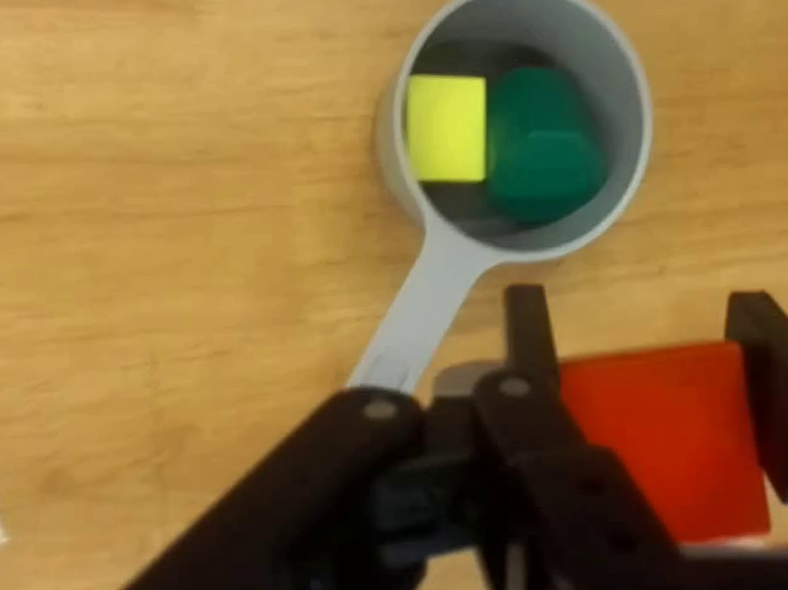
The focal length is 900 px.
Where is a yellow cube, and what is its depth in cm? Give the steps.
Pixel: (444, 105)
Edge pixels: (445, 76), (445, 181)
Span in the image = 181 − 76 = 105 px
Physical span ≈ 3.4 cm
Distance from the camera = focal length × physical span / span in the image = 900 × 3.4 / 105 = 29.1 cm
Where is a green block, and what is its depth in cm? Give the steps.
Pixel: (543, 144)
Edge pixels: (546, 68), (546, 222)
Span in the image = 222 − 68 = 154 px
Physical span ≈ 5.2 cm
Distance from the camera = focal length × physical span / span in the image = 900 × 5.2 / 154 = 30.4 cm
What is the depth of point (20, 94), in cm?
28.9
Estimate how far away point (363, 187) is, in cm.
32.5
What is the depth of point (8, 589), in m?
0.290
